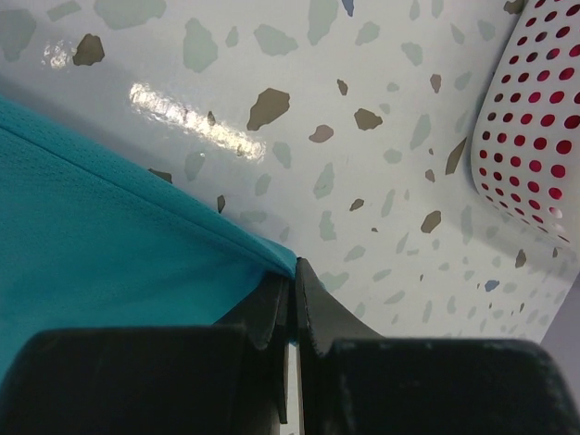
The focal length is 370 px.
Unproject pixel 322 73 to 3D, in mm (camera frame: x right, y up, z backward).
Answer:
(16, 70, -177)

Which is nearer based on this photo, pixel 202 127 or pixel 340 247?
pixel 202 127

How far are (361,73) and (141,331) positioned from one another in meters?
0.18

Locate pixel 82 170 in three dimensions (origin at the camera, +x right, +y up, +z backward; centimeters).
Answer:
(-7.6, 1.7, -13.4)

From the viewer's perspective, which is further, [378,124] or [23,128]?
[378,124]

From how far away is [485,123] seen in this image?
0.713 ft

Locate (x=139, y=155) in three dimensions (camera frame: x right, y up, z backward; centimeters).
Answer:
(-6.2, 2.5, -15.1)

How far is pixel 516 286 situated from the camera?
1.068 feet

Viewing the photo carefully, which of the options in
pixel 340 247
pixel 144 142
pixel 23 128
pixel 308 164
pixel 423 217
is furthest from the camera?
pixel 423 217

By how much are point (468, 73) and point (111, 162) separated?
206 mm

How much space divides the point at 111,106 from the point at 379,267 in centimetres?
17.5

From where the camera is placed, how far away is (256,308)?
0.09m

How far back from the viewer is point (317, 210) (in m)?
0.20

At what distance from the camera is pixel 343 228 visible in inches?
8.33

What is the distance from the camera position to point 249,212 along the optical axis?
0.18 metres

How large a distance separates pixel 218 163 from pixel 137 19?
6.3 centimetres

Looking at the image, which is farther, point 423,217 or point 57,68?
point 423,217

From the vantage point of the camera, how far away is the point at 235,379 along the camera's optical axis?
3.6 cm

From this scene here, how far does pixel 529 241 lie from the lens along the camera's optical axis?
0.31 meters

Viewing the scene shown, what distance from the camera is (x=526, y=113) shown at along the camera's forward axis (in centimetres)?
19.2

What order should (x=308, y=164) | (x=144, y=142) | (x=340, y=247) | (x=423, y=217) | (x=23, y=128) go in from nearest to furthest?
(x=23, y=128) → (x=144, y=142) → (x=308, y=164) → (x=340, y=247) → (x=423, y=217)

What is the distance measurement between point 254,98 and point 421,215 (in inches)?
5.36

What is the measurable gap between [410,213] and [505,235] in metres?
0.12
